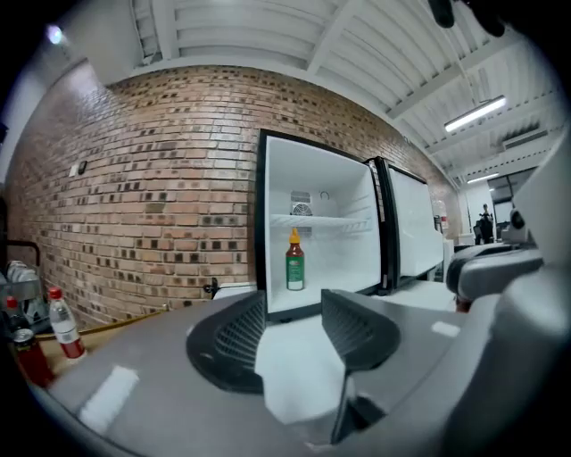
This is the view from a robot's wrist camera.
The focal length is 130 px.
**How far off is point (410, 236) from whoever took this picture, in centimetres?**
34.6 cm

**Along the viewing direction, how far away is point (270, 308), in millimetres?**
262 mm

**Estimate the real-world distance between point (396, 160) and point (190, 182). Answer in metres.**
1.930 m

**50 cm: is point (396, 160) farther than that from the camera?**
yes

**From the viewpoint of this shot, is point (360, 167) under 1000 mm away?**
yes

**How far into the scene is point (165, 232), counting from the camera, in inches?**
20.6 in

